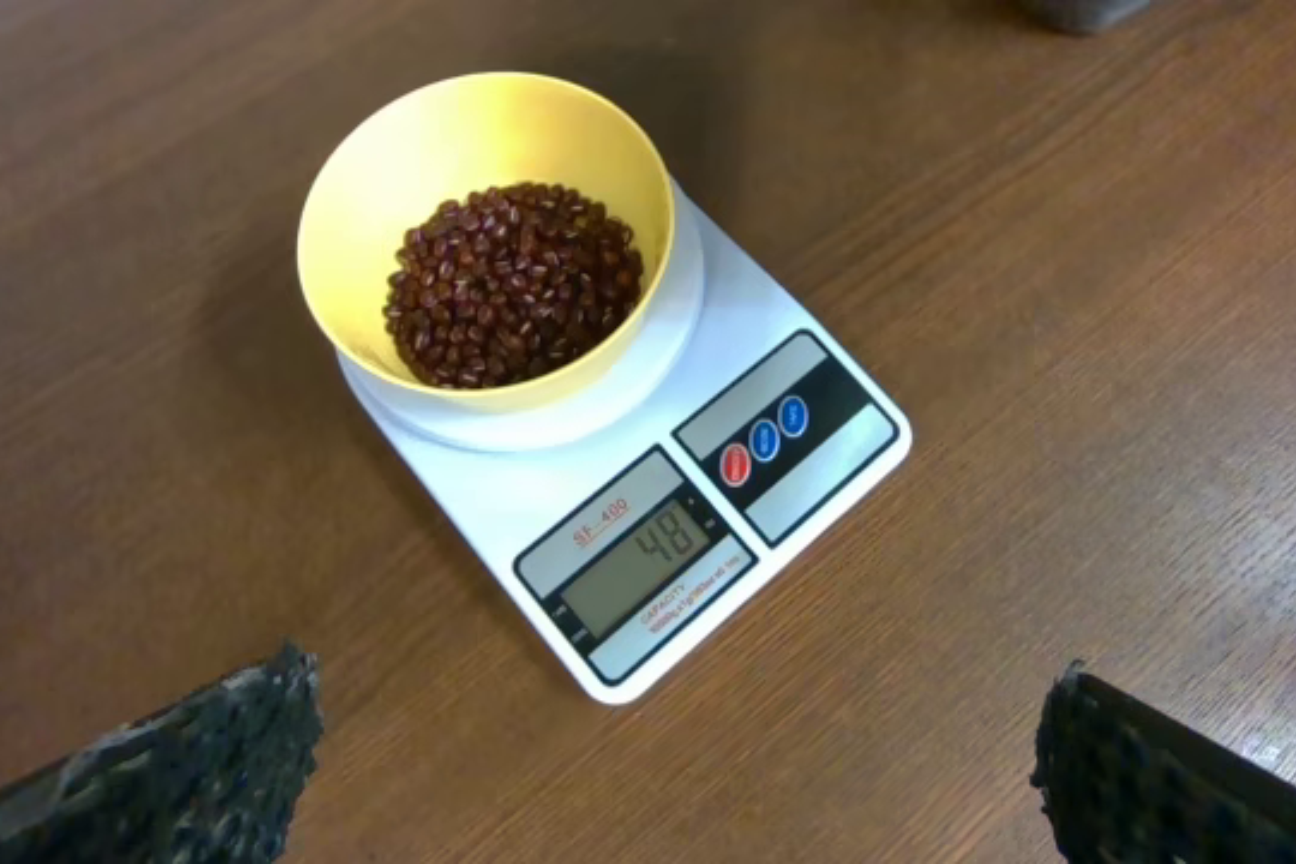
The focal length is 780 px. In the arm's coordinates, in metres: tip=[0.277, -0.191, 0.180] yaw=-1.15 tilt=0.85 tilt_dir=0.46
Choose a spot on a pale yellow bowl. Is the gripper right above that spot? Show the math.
Pale yellow bowl: at (500, 128)
Going straight down, the gripper lands at: (705, 738)
Error right in the picture ≈ -0.074 m
Error up in the picture ≈ 0.204 m
Picture right, in the arm's axes = (cos(yaw), sin(yaw)) = (cos(-1.15), sin(-1.15)) = (0.408, -0.913)
Picture up, in the arm's axes = (-sin(yaw), cos(yaw)) = (0.913, 0.408)
Move = error right × picture right + error up × picture up = -0.074 × (0.408, -0.913) + 0.204 × (0.913, 0.408) = (0.156, 0.151) m
Target = tip + move = (0.277, -0.191) + (0.156, 0.151) = (0.433, -0.040) m
Length of the move = √(0.156² + 0.151²) = 0.217 m
Lined up (within 0.02 m)? 0.217 ≥ 0.02, so no
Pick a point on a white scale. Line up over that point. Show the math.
White scale: at (637, 495)
Going straight down, the gripper lands at: (705, 738)
Error right in the picture ≈ -0.024 m
Error up in the picture ≈ 0.081 m
Picture right, in the arm's axes = (cos(yaw), sin(yaw)) = (cos(-1.15), sin(-1.15)) = (0.408, -0.913)
Picture up, in the arm's axes = (-sin(yaw), cos(yaw)) = (0.913, 0.408)
Move = error right × picture right + error up × picture up = -0.024 × (0.408, -0.913) + 0.081 × (0.913, 0.408) = (0.064, 0.055) m
Target = tip + move = (0.277, -0.191) + (0.064, 0.055) = (0.341, -0.136) m
Length of the move = √(0.064² + 0.055²) = 0.084 m
Lined up already (within 0.02 m)? 0.084 ≥ 0.02, so no
